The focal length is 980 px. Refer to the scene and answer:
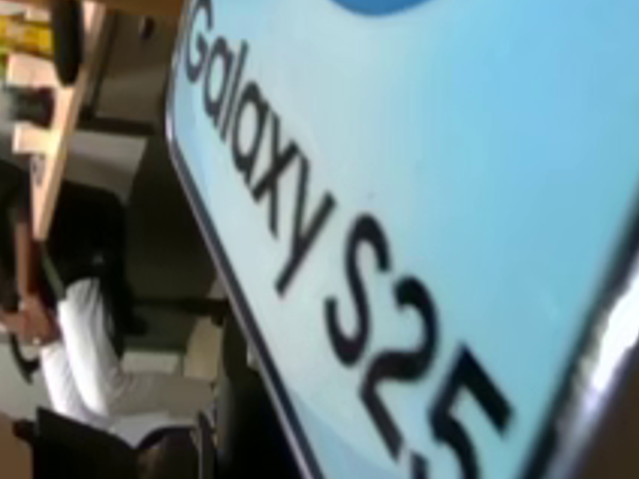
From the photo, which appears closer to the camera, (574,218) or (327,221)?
(574,218)

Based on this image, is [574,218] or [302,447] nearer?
[574,218]

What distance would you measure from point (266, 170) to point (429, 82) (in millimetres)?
23

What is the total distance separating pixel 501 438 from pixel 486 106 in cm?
1.4

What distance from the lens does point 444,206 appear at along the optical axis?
0.047 m

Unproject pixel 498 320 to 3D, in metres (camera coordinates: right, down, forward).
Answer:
(0.007, 0.003, 0.043)

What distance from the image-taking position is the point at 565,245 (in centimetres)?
3.9

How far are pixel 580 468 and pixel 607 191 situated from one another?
0.011m

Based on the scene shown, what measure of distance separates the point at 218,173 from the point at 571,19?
4.5cm

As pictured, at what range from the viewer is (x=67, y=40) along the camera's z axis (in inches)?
84.74

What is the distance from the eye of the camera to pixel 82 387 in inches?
108.38

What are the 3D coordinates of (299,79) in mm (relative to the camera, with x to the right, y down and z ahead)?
(-1, -11, 65)

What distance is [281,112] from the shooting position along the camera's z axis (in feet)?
0.222

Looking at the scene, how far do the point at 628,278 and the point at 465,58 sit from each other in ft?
0.048

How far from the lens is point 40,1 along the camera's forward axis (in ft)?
7.686

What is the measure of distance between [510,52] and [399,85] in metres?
0.010

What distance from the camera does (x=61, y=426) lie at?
409mm

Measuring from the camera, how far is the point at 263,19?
0.073 metres

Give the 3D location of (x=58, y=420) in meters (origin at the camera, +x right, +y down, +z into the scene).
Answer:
(-0.110, 0.075, 0.414)

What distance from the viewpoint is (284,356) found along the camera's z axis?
64mm
